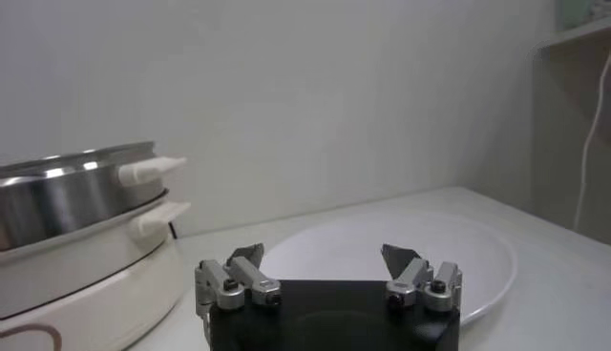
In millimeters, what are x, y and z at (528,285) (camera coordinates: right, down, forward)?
(253, 123, 362)

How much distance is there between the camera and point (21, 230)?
290 millimetres

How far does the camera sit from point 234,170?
73.2 cm

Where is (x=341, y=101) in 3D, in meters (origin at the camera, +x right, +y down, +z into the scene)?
(0.074, -0.179, 0.728)

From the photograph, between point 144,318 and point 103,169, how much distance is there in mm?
182

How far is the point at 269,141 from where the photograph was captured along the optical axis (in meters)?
0.725

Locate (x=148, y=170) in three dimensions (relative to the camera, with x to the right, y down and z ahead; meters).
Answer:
(-0.201, -0.011, 0.395)

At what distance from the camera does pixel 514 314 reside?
1.037ft

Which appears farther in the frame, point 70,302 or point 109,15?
point 109,15

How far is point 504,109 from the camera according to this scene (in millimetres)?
817

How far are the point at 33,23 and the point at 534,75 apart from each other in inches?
45.66

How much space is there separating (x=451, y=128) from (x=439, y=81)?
121 millimetres

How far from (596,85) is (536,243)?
69.2 cm

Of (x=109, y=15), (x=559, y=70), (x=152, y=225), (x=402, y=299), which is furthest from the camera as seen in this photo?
(x=559, y=70)

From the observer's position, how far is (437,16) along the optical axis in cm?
73.4

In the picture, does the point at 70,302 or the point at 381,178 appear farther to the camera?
the point at 381,178

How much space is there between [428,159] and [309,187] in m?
0.313

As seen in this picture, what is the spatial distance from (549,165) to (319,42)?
28.68 inches

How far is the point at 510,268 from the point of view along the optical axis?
1.223 ft

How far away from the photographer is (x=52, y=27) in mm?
651

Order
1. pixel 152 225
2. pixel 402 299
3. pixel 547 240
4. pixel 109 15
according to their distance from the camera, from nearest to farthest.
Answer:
pixel 402 299 < pixel 152 225 < pixel 547 240 < pixel 109 15

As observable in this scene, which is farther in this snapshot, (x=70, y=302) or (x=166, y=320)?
(x=166, y=320)

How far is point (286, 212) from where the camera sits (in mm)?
773
